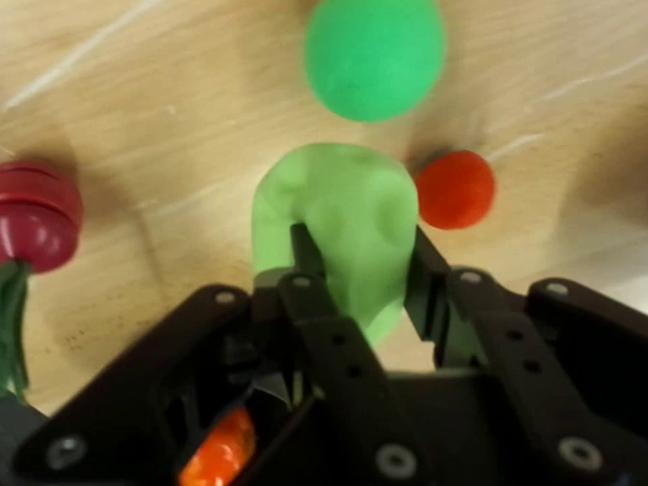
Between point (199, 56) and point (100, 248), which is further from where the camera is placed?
point (100, 248)

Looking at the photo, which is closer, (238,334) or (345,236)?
(238,334)

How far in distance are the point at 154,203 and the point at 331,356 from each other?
0.223 meters

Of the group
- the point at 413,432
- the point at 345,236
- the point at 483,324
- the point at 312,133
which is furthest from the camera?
the point at 312,133

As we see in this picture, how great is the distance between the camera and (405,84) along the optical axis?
19.2cm

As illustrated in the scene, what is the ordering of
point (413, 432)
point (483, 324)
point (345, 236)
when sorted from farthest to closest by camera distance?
point (345, 236) → point (483, 324) → point (413, 432)

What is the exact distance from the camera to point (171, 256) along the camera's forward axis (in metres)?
0.311

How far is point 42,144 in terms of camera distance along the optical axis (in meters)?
0.251

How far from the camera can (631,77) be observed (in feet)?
0.911

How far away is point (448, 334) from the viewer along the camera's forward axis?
4.84 inches

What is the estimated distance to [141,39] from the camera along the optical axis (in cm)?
22.6

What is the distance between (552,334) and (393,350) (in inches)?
11.37

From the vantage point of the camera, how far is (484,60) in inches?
10.19

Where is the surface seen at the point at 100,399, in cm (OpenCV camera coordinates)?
(-3.9, 2.7, 8.3)

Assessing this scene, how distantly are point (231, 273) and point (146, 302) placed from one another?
6.3cm

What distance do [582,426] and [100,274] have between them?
0.978 feet

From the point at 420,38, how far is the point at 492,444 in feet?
0.493

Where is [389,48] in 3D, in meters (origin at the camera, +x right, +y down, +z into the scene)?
(0.023, -0.071, 0.183)

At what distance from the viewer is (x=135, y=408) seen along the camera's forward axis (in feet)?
0.269

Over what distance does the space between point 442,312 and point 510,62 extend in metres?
0.183

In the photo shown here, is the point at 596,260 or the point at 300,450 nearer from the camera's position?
the point at 300,450

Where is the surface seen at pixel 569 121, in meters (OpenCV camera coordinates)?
(0.137, -0.069, 0.290)

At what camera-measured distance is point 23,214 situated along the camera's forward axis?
225mm
